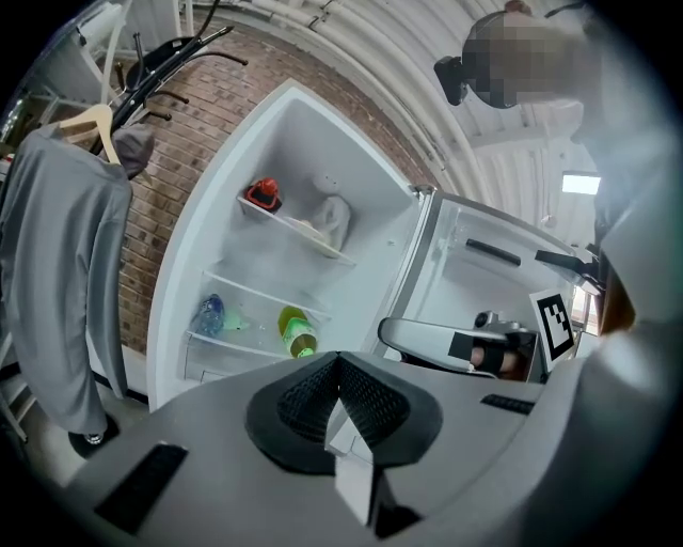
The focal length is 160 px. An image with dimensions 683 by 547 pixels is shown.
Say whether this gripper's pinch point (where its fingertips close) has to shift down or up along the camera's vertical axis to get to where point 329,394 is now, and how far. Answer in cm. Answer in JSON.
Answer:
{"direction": "down", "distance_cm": 2.9}

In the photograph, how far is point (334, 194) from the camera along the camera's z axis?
55.1 cm

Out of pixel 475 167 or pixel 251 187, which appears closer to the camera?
pixel 251 187

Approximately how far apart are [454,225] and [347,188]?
1.124 feet

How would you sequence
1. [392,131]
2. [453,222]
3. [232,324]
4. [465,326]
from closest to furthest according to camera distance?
[465,326] → [453,222] → [232,324] → [392,131]

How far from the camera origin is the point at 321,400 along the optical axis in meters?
0.085

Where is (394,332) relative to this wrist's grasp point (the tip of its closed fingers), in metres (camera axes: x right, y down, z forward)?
(0.035, -0.006, 0.010)

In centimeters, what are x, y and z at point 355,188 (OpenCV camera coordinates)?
(5.0, -27.1, 47.8)

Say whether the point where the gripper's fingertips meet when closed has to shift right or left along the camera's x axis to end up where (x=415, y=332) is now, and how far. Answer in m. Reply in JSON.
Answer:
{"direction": "right", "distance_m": 0.050}

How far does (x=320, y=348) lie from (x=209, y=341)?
1.107 ft

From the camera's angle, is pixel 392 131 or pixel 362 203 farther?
pixel 392 131

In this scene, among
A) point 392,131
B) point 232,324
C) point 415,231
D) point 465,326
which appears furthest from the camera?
point 392,131

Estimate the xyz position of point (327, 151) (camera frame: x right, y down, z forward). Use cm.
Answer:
(-3.5, -32.3, 36.5)

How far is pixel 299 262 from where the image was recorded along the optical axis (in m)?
0.729

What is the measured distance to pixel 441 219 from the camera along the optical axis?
35.8 centimetres

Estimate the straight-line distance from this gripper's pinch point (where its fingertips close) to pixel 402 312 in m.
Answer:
0.278

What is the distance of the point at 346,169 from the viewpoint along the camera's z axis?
1.346 feet

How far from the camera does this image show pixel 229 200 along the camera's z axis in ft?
0.959

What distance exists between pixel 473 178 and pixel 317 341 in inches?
78.97

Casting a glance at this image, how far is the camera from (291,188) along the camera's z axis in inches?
24.84

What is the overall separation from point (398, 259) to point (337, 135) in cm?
34.0

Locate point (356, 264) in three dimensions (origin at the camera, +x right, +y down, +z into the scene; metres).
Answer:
(0.056, -0.030, 0.541)

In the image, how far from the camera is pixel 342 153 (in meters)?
0.357

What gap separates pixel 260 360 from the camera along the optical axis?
405mm

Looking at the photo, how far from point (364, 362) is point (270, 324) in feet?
2.302

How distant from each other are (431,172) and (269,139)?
1661mm

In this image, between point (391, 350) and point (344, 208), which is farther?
point (344, 208)
